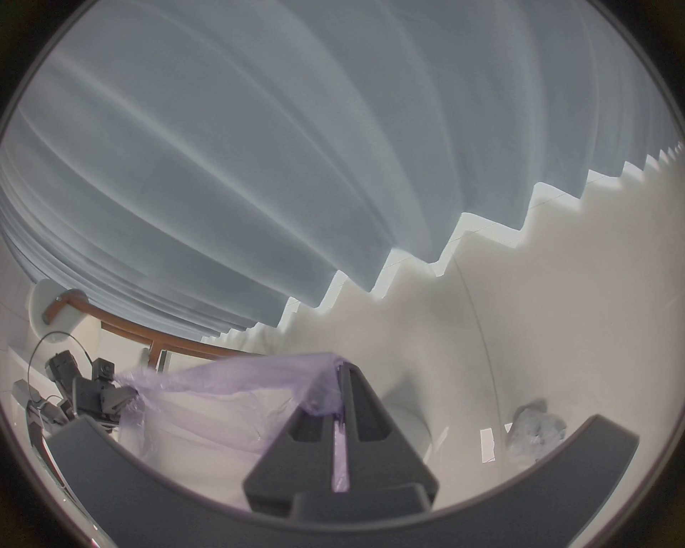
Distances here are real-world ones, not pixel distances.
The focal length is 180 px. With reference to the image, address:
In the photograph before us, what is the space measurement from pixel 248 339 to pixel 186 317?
0.288 m

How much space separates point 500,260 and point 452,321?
160mm

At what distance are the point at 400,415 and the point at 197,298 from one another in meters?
0.577

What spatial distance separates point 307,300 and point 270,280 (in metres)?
0.131

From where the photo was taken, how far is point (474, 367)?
0.268 metres

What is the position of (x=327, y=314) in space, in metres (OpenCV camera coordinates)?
(-0.046, 0.118, 0.550)

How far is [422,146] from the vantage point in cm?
19.5

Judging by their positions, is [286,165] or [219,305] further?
[219,305]

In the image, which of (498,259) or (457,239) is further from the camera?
(457,239)

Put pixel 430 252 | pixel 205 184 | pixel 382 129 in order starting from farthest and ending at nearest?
pixel 430 252 → pixel 205 184 → pixel 382 129

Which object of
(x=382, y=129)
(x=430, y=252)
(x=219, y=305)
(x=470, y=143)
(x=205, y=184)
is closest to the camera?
(x=382, y=129)

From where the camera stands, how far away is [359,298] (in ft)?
1.633

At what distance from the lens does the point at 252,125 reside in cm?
18.0

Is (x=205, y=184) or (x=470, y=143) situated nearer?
(x=470, y=143)

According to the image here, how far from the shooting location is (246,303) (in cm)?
54.4

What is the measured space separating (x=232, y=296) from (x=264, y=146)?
0.450m

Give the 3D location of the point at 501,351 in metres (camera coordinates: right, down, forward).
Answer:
(0.277, 0.134, 0.246)

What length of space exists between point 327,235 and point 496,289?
13.30 inches

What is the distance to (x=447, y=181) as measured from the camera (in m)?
0.253

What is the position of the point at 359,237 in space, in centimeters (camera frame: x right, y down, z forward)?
(3.3, -7.3, 35.2)

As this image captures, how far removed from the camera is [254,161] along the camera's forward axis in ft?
0.662

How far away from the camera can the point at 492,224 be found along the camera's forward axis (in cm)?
33.6

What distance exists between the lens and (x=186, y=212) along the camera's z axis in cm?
27.2
